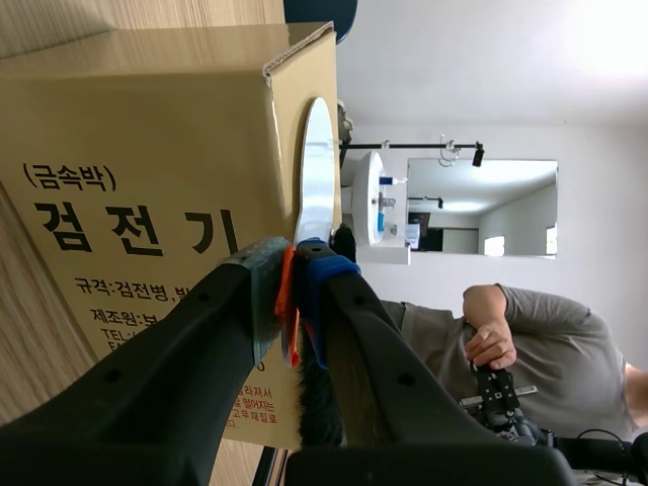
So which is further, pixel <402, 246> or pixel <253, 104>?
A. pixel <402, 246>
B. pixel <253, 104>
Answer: A
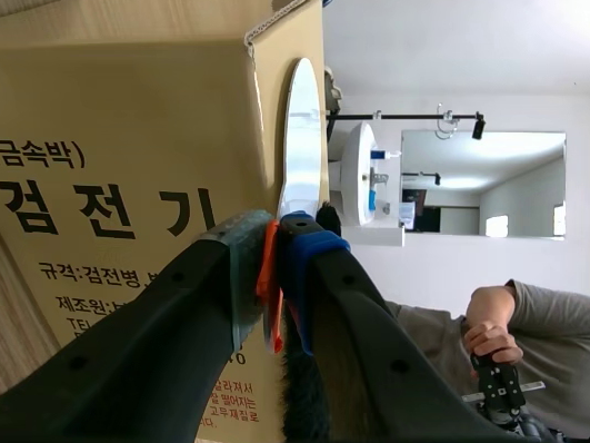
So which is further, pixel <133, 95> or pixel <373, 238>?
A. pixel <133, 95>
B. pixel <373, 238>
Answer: B
